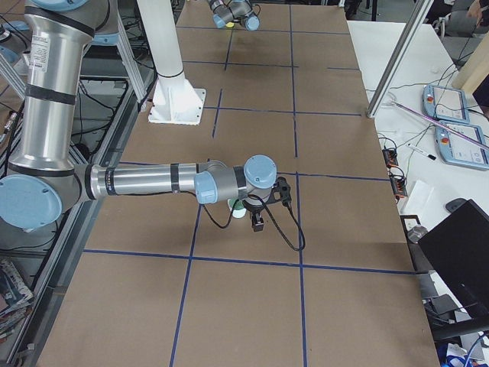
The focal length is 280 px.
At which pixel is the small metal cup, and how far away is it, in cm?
(416, 233), 108.8 cm
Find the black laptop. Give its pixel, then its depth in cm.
(456, 251), 84.1 cm
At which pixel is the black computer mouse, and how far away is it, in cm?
(451, 206), 121.8 cm
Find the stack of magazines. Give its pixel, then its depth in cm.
(16, 297), 151.9 cm
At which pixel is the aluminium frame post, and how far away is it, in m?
(396, 65), 1.185 m
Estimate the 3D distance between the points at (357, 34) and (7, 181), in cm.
231.1
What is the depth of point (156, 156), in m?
1.300
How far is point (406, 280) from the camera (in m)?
0.977
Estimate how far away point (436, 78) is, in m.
1.794
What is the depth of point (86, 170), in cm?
71.2
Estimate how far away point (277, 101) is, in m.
1.516
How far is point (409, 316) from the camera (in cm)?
91.2
